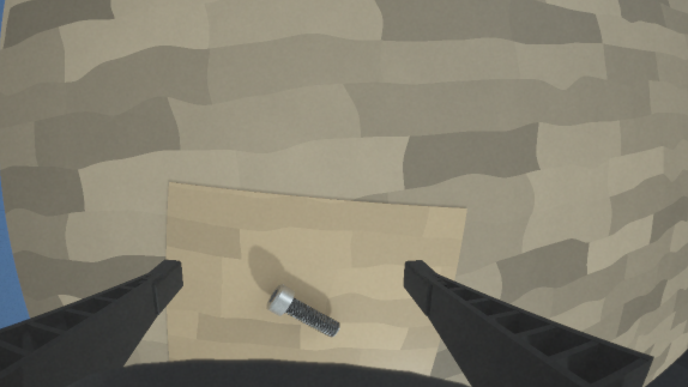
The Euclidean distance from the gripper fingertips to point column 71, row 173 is 24.9 centimetres.
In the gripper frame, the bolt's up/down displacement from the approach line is 7.9 centimetres down.
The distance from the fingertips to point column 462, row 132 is 21.9 centimetres.
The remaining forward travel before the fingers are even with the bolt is 12.8 centimetres.
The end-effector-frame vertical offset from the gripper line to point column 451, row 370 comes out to 17.8 centimetres down.
